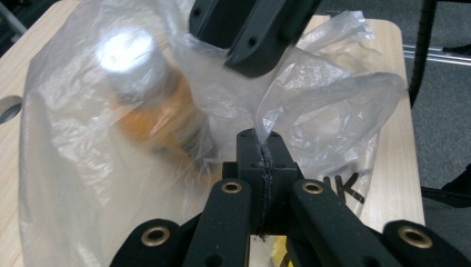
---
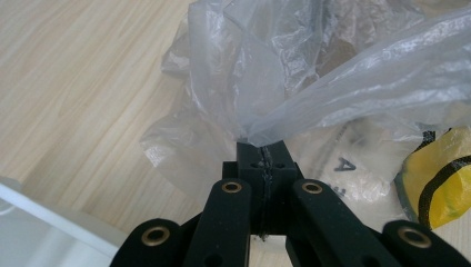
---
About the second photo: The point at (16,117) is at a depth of twenty-two centimetres.
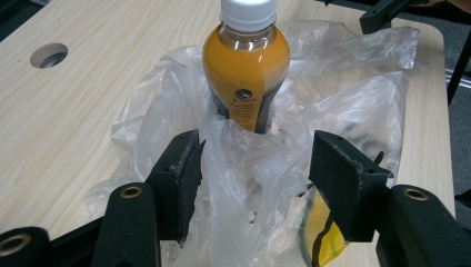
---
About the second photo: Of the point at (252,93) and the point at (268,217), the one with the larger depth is the point at (252,93).
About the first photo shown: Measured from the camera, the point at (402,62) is thirty-one centimetres away.
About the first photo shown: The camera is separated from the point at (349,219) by six centimetres.
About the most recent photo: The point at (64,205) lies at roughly twenty-three centimetres from the camera.
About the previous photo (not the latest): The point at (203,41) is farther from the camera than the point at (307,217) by nine centimetres.
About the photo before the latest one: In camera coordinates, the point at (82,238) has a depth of eleven centimetres.
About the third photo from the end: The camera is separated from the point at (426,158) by eighty-nine centimetres.
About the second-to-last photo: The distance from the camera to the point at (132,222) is eighteen centimetres.
